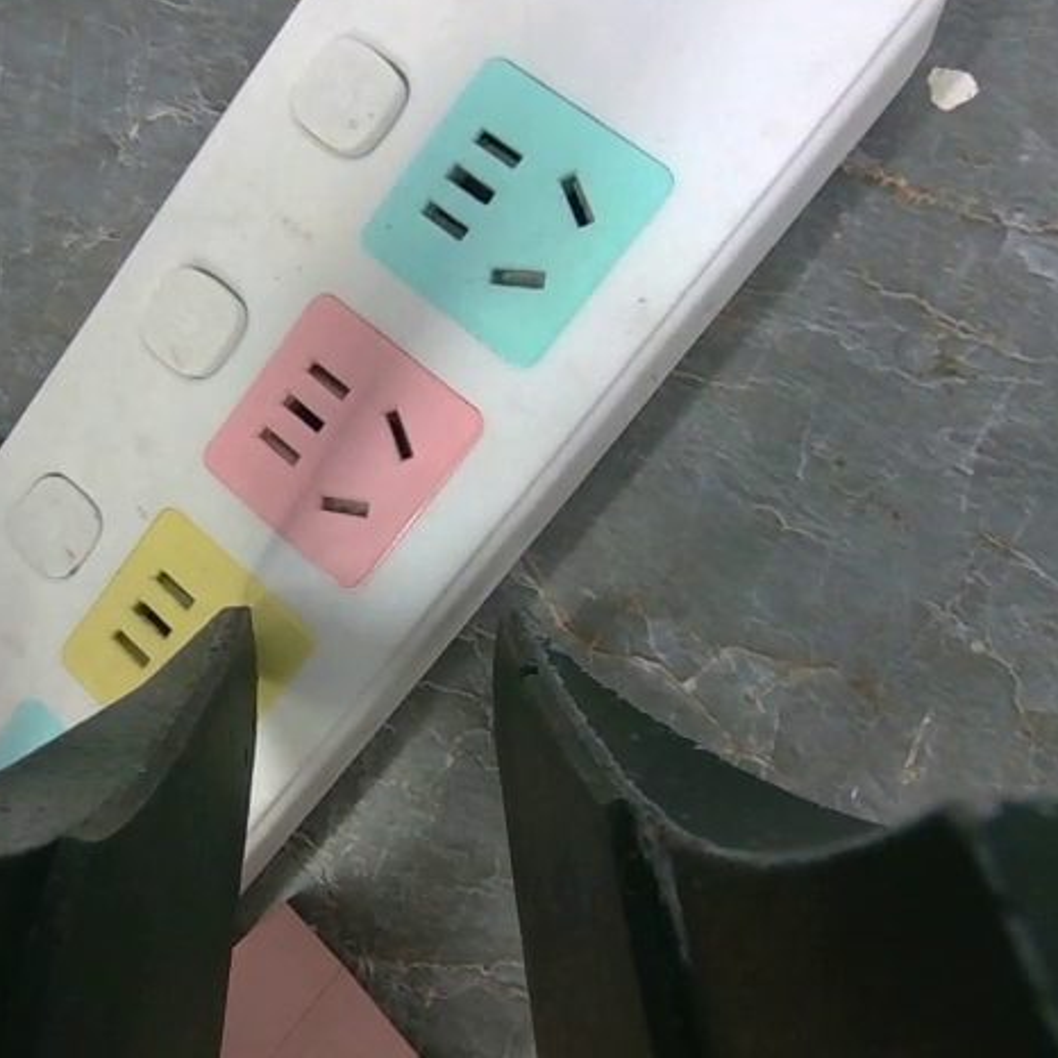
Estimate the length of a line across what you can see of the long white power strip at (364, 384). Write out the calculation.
True size ≈ 7.8 cm
Edges: (157, 216), (541, 528)
Size in pixels = sqrt((541 - 157)^2 + (528 - 216)^2) = 495 px
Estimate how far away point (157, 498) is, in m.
0.157
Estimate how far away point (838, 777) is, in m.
0.155
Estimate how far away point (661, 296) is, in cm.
13.3
